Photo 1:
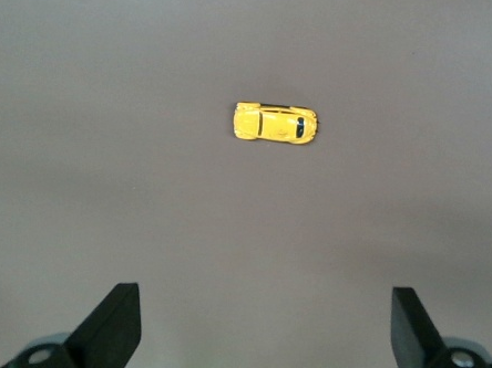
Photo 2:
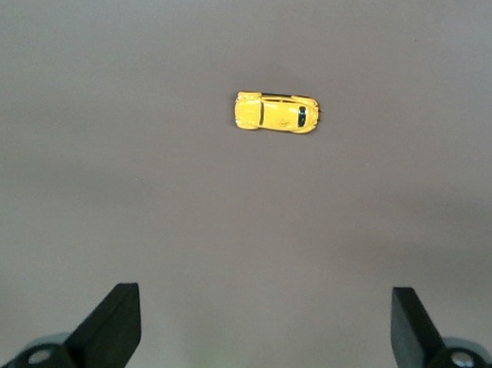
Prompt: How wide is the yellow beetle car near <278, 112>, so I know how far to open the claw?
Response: Probably around 4.5 centimetres.

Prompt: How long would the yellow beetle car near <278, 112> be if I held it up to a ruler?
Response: I'd guess 11.0 centimetres.

